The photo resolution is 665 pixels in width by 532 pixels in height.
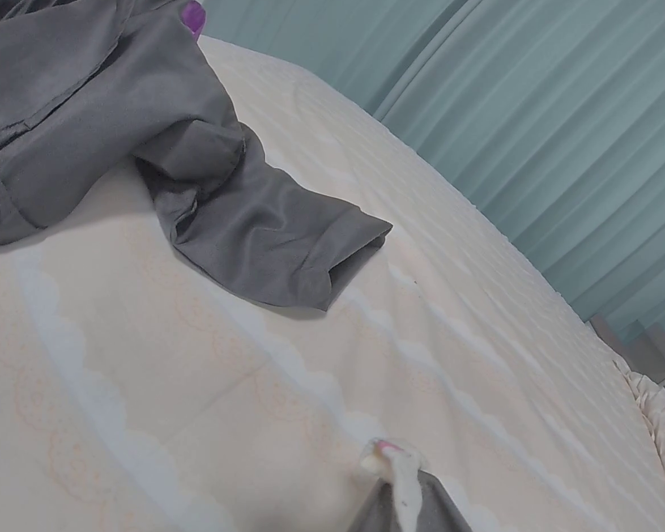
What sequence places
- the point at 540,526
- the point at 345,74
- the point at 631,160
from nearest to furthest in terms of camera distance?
the point at 540,526 → the point at 631,160 → the point at 345,74

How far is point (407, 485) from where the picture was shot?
6.6 centimetres

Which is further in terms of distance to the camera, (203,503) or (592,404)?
(592,404)

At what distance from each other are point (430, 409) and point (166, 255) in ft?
0.56

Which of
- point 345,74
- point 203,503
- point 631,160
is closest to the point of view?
point 203,503

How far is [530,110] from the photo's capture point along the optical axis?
3.157 feet

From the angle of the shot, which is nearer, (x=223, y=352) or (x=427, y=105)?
(x=223, y=352)

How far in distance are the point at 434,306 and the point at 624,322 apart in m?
1.45

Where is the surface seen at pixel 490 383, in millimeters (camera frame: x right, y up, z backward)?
(128, -95, -205)

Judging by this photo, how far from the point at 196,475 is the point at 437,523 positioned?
0.08 m

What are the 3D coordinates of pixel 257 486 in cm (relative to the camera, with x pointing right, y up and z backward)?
(-3.2, -7.7, -8.9)

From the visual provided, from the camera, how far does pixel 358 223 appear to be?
210mm

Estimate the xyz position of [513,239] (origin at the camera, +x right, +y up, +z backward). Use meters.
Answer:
(0.770, 0.140, -1.126)

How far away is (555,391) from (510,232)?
3.411 feet

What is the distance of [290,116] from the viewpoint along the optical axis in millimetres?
453

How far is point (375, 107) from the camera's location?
127.3cm

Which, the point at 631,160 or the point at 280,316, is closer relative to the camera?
the point at 280,316

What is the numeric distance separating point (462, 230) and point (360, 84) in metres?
1.07

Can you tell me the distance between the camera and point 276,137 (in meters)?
0.35

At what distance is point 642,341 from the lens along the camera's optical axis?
0.86 meters

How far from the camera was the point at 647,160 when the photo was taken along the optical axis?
0.74 meters

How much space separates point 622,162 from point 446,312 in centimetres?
127.1

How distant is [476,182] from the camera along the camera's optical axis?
1.15m
